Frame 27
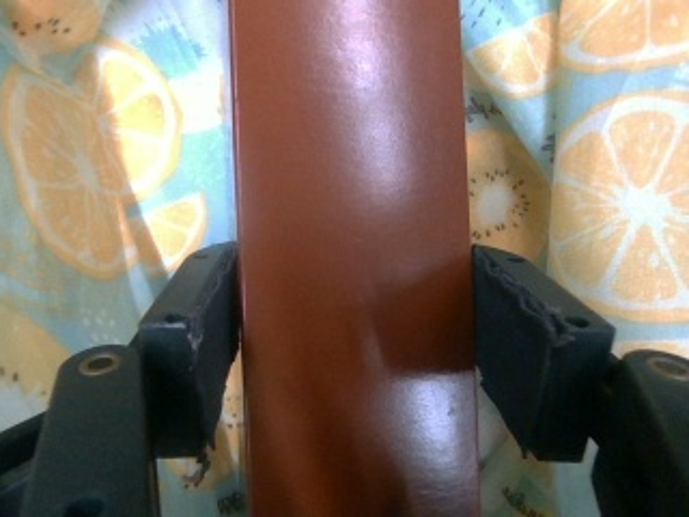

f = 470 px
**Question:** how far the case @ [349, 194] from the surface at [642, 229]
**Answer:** 6.7 cm

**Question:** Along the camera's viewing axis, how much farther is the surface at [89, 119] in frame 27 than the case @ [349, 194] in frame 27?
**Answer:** 2.9 cm

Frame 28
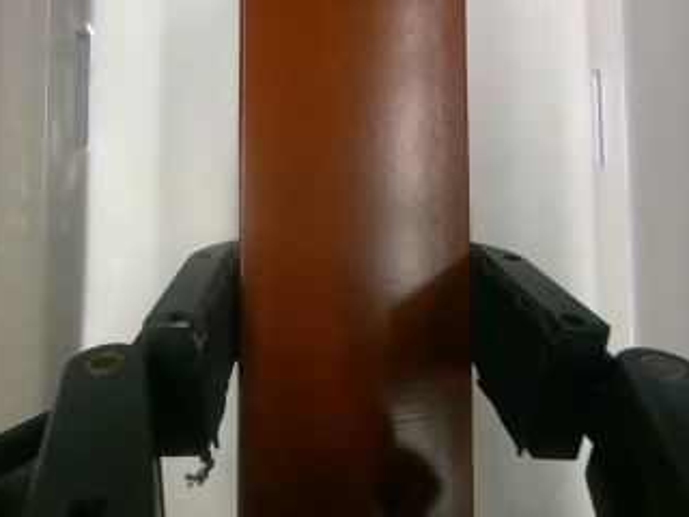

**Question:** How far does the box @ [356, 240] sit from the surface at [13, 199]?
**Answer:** 9.0 cm

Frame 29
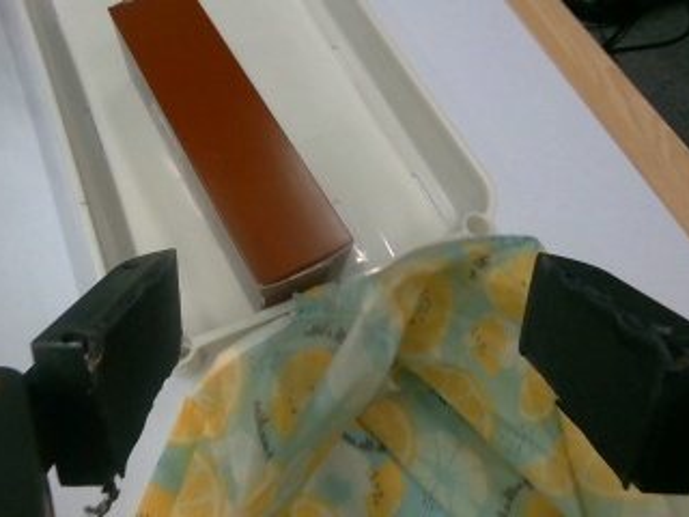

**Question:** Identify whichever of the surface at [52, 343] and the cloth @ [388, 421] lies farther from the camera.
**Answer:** the cloth @ [388, 421]

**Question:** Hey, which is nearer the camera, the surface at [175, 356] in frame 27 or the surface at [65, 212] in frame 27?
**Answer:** the surface at [175, 356] in frame 27

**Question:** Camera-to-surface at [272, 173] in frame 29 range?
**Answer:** 21.9 cm

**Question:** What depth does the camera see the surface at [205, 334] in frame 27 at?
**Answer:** 7.2 cm

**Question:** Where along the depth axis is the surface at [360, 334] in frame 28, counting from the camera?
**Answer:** 8.3 cm

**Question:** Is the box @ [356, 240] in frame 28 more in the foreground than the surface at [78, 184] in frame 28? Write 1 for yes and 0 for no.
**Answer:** 1

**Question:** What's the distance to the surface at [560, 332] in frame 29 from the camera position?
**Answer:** 8.7 cm

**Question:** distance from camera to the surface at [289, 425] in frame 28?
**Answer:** 8.2 cm

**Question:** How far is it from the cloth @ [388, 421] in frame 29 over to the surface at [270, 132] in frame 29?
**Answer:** 15.4 cm

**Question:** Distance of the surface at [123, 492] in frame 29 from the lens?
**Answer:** 20.5 cm

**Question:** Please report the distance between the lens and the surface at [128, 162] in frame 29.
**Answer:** 26.8 cm

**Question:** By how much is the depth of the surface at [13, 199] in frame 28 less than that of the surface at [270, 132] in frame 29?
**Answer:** 11.7 cm

